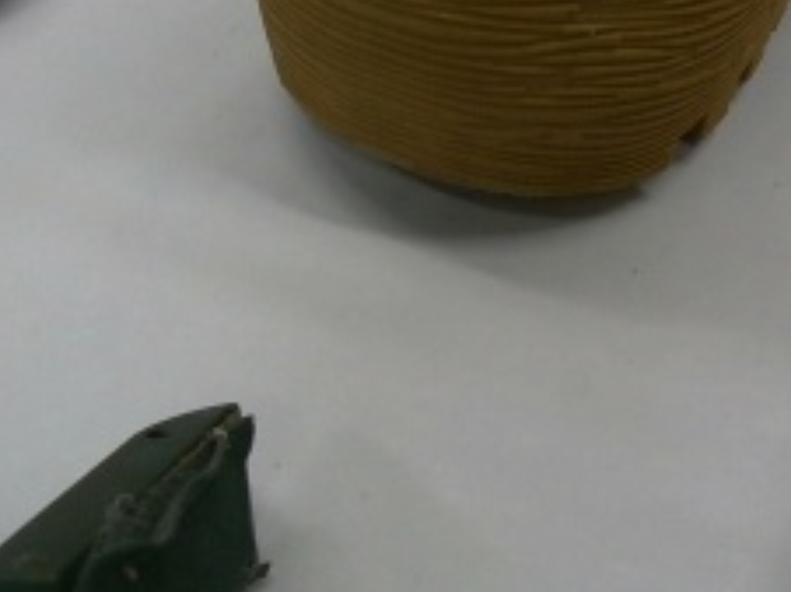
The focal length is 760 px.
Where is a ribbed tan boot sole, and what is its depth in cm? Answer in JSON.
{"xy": [519, 68], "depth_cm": 10.1}
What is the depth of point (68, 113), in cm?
14.2
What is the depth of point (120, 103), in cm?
14.3
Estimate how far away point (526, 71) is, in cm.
10.1
